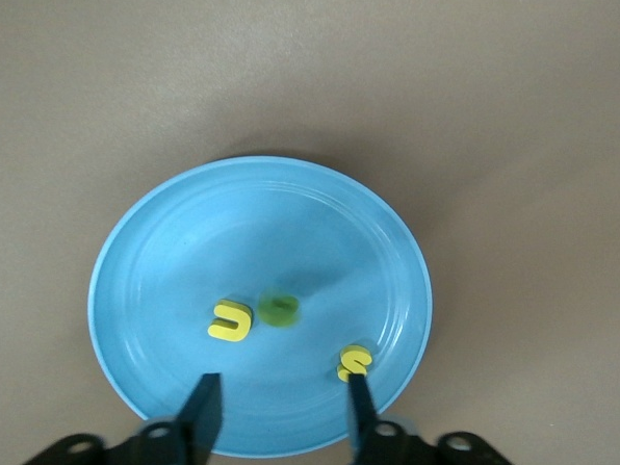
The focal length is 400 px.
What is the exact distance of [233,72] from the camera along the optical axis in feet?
0.70

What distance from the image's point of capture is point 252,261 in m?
0.24

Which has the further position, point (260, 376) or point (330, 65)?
point (260, 376)

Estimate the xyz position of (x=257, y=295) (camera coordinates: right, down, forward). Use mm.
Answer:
(-32, 39, 246)

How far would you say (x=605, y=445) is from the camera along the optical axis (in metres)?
0.32

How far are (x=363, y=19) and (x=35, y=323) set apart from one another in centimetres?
25.8

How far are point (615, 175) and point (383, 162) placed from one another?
150 mm

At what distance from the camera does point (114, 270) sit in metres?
0.22

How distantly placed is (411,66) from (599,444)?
331mm

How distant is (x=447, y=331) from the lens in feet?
0.90

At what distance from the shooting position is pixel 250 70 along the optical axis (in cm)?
21.3

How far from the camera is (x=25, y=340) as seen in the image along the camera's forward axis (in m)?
0.24

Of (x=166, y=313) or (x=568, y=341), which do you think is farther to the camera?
(x=568, y=341)

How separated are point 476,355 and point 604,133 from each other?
163 mm

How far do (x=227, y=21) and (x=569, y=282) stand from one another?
26.8cm

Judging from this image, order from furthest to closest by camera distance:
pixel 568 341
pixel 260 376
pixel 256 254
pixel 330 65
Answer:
pixel 568 341 → pixel 260 376 → pixel 256 254 → pixel 330 65

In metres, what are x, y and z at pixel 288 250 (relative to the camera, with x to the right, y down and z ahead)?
(-0.013, 0.011, 0.239)

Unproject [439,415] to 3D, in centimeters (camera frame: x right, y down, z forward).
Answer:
(9.6, 13.6, 29.4)

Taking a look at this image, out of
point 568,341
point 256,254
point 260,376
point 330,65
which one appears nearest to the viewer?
point 330,65

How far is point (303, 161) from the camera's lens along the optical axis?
224 millimetres

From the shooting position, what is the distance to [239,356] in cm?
25.6

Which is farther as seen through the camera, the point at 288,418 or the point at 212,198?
the point at 288,418
